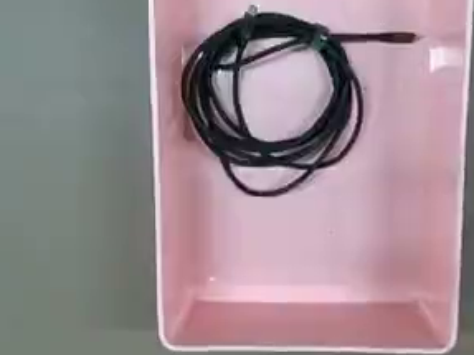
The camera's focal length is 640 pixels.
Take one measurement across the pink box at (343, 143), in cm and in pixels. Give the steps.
True size ≈ 24.3 cm
Endpoints: (154, 143), (464, 143)
Size in pixels = 464 - 154 = 310 px
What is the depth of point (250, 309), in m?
0.605
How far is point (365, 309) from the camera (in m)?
0.601
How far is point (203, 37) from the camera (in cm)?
57.9
